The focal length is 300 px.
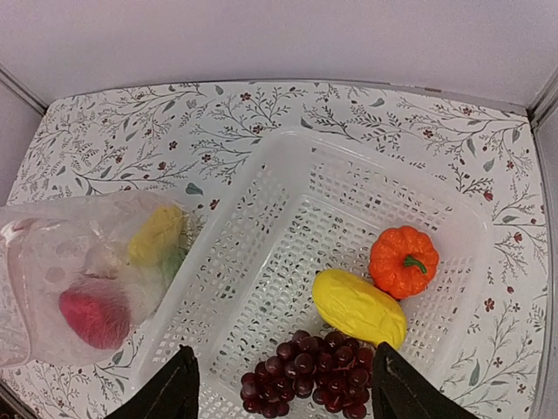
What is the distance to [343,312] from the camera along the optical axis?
286 millimetres

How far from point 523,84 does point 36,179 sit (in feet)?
3.299

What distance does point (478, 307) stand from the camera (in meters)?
0.304

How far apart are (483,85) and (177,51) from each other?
0.537 metres

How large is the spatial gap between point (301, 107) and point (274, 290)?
10.88 inches

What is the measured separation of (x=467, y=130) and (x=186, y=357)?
47.2cm

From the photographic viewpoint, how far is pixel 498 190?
1.141ft

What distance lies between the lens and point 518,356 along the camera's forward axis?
0.880 feet

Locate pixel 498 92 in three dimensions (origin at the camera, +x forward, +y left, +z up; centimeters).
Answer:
(39.6, -38.2, 20.1)

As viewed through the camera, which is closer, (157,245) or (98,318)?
(98,318)

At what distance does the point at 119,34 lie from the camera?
42.0 cm

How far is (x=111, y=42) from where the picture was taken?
0.438m

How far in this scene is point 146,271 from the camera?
0.326 m

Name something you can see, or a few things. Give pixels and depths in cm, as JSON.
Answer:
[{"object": "orange round fruit", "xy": [403, 262], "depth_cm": 28.8}]

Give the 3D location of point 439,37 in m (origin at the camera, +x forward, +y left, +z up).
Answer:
(0.341, -0.232, 0.247)

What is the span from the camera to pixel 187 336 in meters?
0.296

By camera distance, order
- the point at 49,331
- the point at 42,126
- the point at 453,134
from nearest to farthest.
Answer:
1. the point at 49,331
2. the point at 453,134
3. the point at 42,126

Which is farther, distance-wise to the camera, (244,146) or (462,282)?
(244,146)
